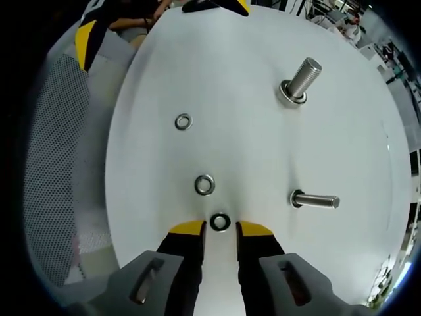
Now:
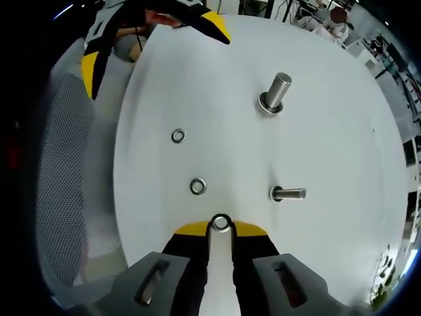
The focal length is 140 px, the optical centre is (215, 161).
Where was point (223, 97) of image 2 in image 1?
[239, 81]
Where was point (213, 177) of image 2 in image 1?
[224, 174]
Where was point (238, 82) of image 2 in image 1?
[256, 67]
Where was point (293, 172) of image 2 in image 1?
[314, 174]
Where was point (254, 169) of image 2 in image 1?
[272, 167]
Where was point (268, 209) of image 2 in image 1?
[285, 214]
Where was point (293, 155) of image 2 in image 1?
[314, 154]
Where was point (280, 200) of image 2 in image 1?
[300, 206]
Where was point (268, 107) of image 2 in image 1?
[291, 96]
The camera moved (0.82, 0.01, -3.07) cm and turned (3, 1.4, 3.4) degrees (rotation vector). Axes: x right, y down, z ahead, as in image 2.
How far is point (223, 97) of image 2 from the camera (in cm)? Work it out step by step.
Match in image 1: (239, 81)
Lens distortion: too large to triangulate
Depth by eye ≈ 18.4 cm
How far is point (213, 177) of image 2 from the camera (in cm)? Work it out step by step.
Match in image 1: (224, 174)
Lens distortion: small
With the camera's turn undone = (224, 174) rotated by (-3, -1.4, -3.4) degrees = (222, 181)
Parallax in x = 222 - 213 = 9 px, too small to triangulate
Depth by eye ≈ 16.1 cm
